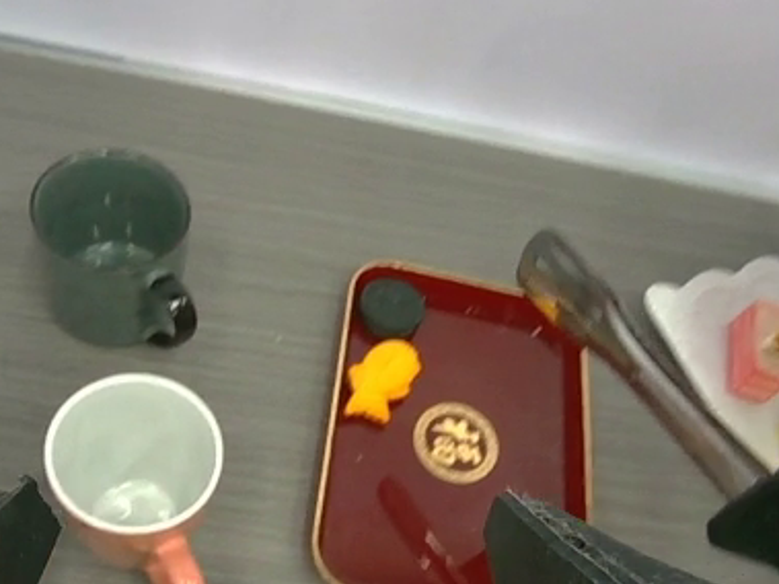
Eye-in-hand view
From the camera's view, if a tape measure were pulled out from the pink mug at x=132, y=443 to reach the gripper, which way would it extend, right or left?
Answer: Right.
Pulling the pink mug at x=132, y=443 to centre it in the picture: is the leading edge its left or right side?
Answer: Right.
